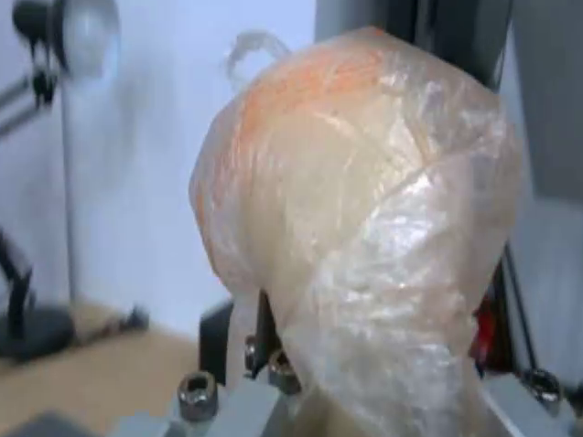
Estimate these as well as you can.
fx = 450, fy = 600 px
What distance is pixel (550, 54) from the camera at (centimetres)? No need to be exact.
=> 148 centimeters.
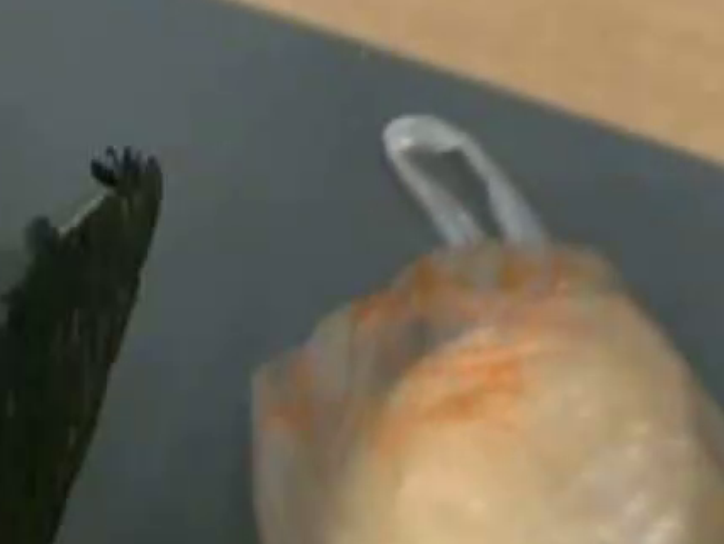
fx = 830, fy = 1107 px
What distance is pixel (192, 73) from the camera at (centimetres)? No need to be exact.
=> 26 centimeters.
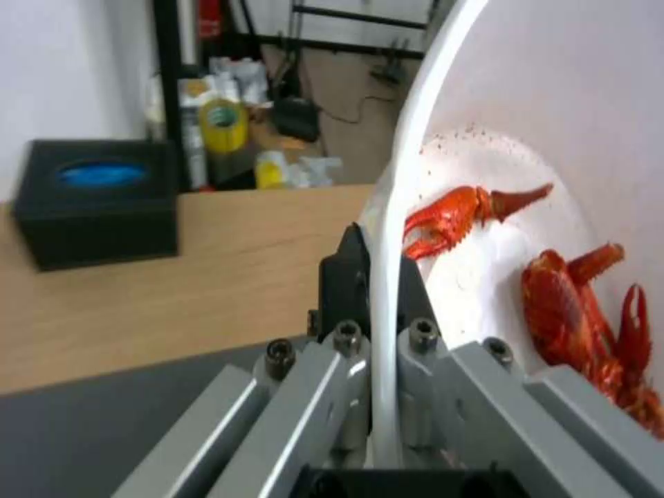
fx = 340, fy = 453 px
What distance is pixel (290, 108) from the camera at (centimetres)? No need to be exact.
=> 210 centimeters.
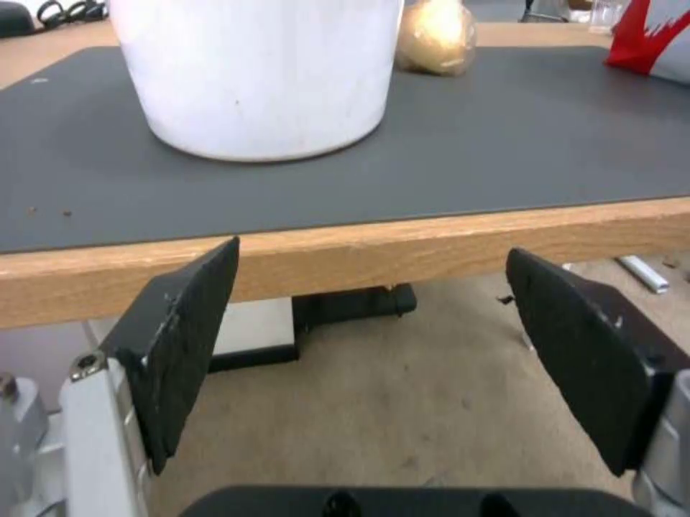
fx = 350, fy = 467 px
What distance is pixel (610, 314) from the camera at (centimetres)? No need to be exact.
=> 9 centimeters.
